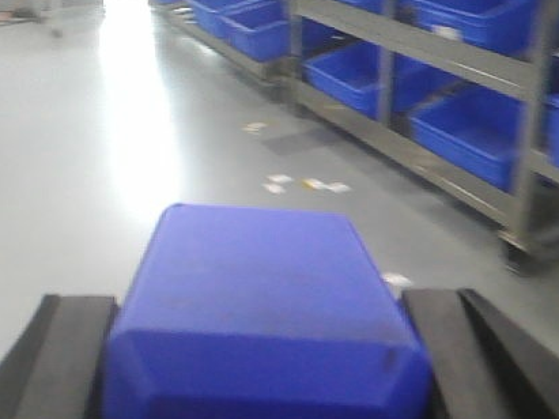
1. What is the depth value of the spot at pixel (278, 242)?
The spot at pixel (278, 242) sits about 0.4 feet away.
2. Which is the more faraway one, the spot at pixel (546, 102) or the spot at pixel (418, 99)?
The spot at pixel (418, 99) is further.
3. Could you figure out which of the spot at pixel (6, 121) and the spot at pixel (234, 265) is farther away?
the spot at pixel (6, 121)
